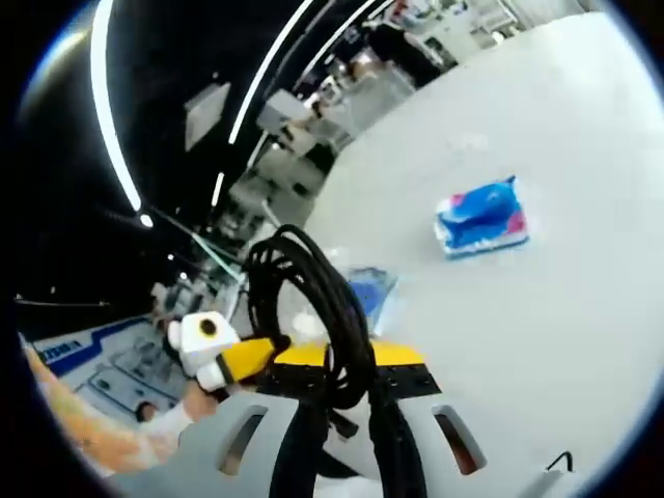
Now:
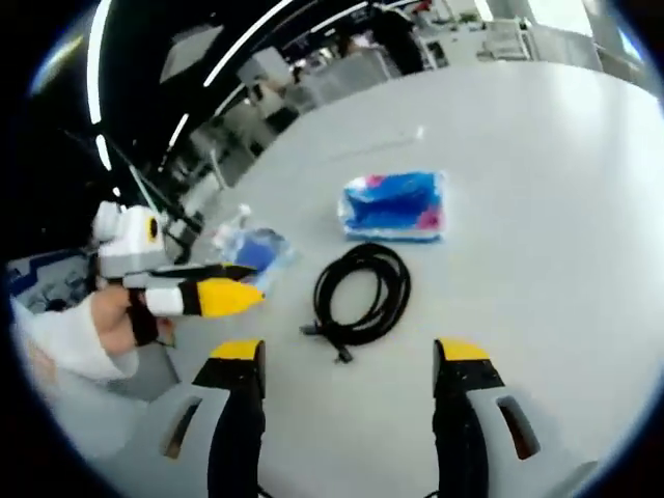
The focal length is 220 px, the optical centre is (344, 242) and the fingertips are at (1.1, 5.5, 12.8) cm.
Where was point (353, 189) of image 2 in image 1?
[443, 212]
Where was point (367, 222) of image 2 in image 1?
[464, 239]
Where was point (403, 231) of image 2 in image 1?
[498, 240]
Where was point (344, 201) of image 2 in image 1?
[440, 225]
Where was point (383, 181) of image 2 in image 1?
[463, 198]
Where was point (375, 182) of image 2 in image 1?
[456, 200]
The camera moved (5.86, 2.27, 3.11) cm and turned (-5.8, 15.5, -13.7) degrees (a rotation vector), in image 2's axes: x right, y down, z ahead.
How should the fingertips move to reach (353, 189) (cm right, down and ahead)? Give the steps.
In image 1: (443, 212)
Lens distortion: too large to triangulate
Depth ~ 29.1 cm
Right of the camera ~ 1.2 cm
Down from the camera ~ -7.2 cm
Offset = (right, down, depth) - fingertips = (1.2, -7.2, 29.1) - (1.1, 5.5, 12.8) = (0.1, -12.7, 16.3) cm
Would the fingertips close on that exact spot? no
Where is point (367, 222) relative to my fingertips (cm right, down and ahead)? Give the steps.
In image 1: (464, 239)
Lens distortion: too large to triangulate
Depth ~ 27.4 cm
Right of the camera = (x - centre x) * depth / focal length = (367 - 344) * 27.4 / 220 = 2.9 cm
Down from the camera = (y - centre y) * depth / focal length = (222 - 242) * 27.4 / 220 = -2.5 cm
Offset = (right, down, depth) - fingertips = (2.9, -2.5, 27.4) - (1.1, 5.5, 12.8) = (1.8, -8.0, 14.6) cm
Would the fingertips close on that exact spot? no
